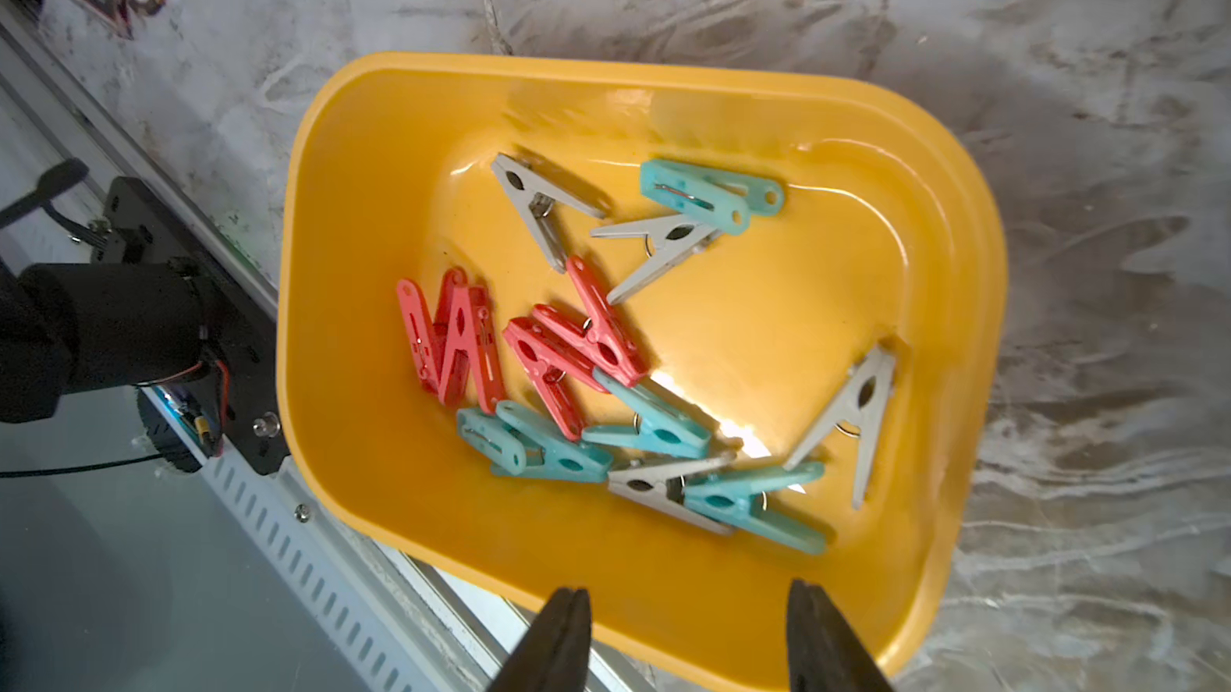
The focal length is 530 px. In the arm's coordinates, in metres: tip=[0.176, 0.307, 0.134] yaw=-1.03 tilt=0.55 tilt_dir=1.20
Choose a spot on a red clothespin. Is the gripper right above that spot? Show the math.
Red clothespin: pixel (454, 345)
Where the gripper would land: (796, 451)
Error right in the image ≈ -0.157 m
Error up in the image ≈ 0.032 m
Image right, in the arm's axes = (cos(yaw), sin(yaw)) = (cos(-1.03), sin(-1.03)) = (0.515, -0.857)
Image up, in the arm's axes = (-sin(yaw), cos(yaw)) = (0.857, 0.515)
Move = error right × image right + error up × image up = -0.157 × (0.515, -0.857) + 0.032 × (0.857, 0.515) = (-0.053, 0.151) m
New position = tip + move = (0.176, 0.307) + (-0.053, 0.151) = (0.123, 0.458) m
Distance to move = √((-0.053)² + 0.151²) = 0.160 m
Lined up (within 0.02 m)? 0.160 ≥ 0.02, so no
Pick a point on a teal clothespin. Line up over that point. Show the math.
Teal clothespin: pixel (693, 189)
Where the gripper would land: (796, 451)
Error right in the image ≈ -0.036 m
Error up in the image ≈ 0.091 m
Image right, in the arm's axes = (cos(yaw), sin(yaw)) = (cos(-1.03), sin(-1.03)) = (0.515, -0.857)
Image up, in the arm's axes = (-sin(yaw), cos(yaw)) = (0.857, 0.515)
Move = error right × image right + error up × image up = -0.036 × (0.515, -0.857) + 0.091 × (0.857, 0.515) = (0.059, 0.078) m
New position = tip + move = (0.176, 0.307) + (0.059, 0.078) = (0.235, 0.385) m
Distance to move = √(0.059² + 0.078²) = 0.098 m
Already lined up (within 0.02 m)? 0.098 ≥ 0.02, so no
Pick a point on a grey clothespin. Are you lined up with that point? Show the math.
Grey clothespin: pixel (532, 192)
Where the gripper would land: (796, 451)
Error right in the image ≈ -0.112 m
Error up in the image ≈ 0.095 m
Image right, in the arm's axes = (cos(yaw), sin(yaw)) = (cos(-1.03), sin(-1.03)) = (0.515, -0.857)
Image up, in the arm's axes = (-sin(yaw), cos(yaw)) = (0.857, 0.515)
Move = error right × image right + error up × image up = -0.112 × (0.515, -0.857) + 0.095 × (0.857, 0.515) = (0.024, 0.145) m
New position = tip + move = (0.176, 0.307) + (0.024, 0.145) = (0.200, 0.452) m
Distance to move = √(0.024² + 0.145²) = 0.147 m
Lined up (within 0.02 m)? 0.147 ≥ 0.02, so no
